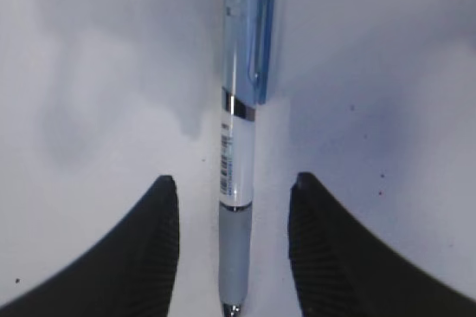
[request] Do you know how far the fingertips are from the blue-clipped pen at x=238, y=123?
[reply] 0.024 m
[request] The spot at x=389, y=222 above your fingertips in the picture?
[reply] no
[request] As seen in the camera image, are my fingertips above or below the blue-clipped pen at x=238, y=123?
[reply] below
